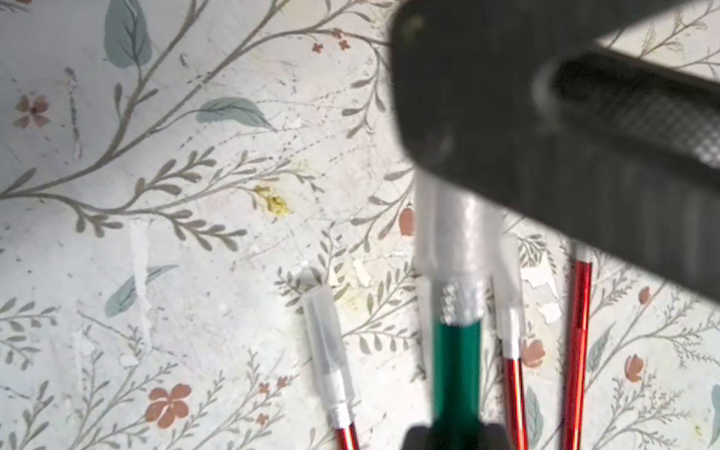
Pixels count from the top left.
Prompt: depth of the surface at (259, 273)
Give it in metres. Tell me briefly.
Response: The surface at (259, 273) appears at a camera distance of 0.223m.

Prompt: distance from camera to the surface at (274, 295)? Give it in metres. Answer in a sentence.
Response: In camera coordinates, the surface at (274, 295) has a depth of 0.225m.

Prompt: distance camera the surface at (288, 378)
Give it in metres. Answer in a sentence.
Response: Along the camera's viewing axis, the surface at (288, 378) is 0.228m out.

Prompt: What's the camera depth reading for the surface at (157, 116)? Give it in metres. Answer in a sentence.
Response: The picture puts the surface at (157, 116) at a depth of 0.211m.

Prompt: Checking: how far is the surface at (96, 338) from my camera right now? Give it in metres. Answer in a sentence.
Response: Along the camera's viewing axis, the surface at (96, 338) is 0.212m out.

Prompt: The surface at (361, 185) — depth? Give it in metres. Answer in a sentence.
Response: Relative to the camera, the surface at (361, 185) sits at a depth of 0.230m.

